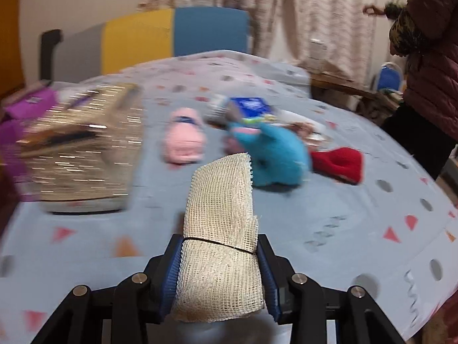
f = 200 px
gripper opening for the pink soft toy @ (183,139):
0.059m
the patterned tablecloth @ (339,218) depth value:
0.194m
